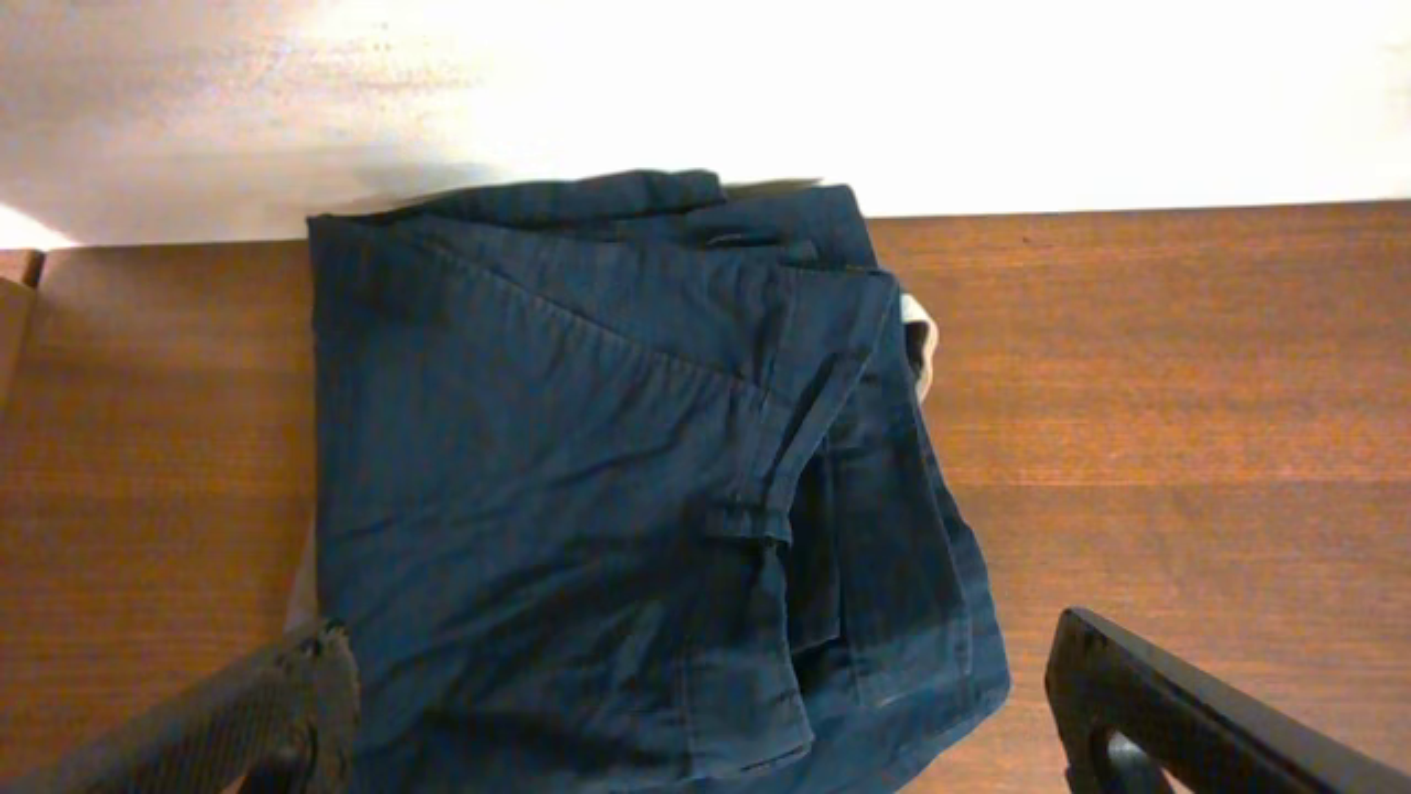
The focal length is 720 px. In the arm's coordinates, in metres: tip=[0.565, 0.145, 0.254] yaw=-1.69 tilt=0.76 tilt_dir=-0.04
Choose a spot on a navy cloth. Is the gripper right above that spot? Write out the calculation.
Navy cloth: pixel (653, 583)
Spot straight below the gripper: (736, 632)
Offset right in the picture: about -0.033 m
Offset up in the picture: about 0.018 m
Picture right, in the arm's axes = (cos(yaw), sin(yaw)) = (cos(-1.69), sin(-1.69)) = (-0.119, -0.993)
Picture up, in the arm's axes = (-sin(yaw), cos(yaw)) = (0.993, -0.119)
Move = offset right * picture right + offset up * picture up = -0.033 * (-0.119, -0.993) + 0.018 * (0.993, -0.119) = (0.022, 0.031) m
New position = tip + move = (0.565, 0.145) + (0.022, 0.031) = (0.587, 0.176) m
Length of the move = sqrt(0.022^2 + 0.031^2) = 0.038 m
Lined up (within 0.02 m)? 0.038 >= 0.02, so no
